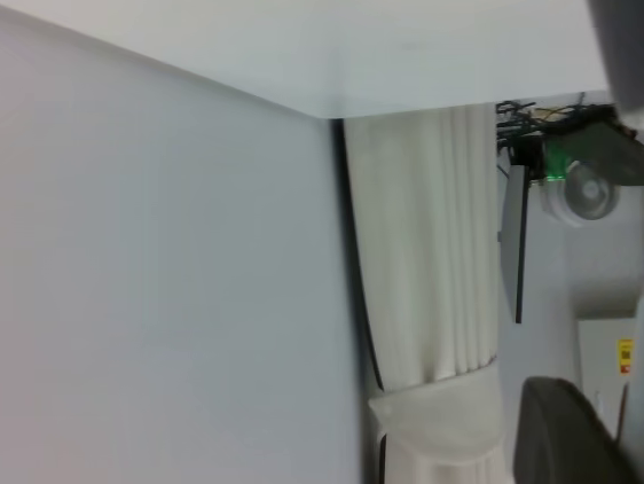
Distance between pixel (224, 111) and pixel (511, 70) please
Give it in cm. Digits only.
22.3
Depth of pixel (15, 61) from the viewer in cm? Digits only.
30.4
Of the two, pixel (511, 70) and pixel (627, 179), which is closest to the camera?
pixel (511, 70)
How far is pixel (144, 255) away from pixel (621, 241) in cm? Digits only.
318.2
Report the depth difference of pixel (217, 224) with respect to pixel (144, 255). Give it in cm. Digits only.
9.7
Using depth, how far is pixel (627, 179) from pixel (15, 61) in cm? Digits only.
200.9
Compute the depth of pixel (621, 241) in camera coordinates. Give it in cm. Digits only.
321.9
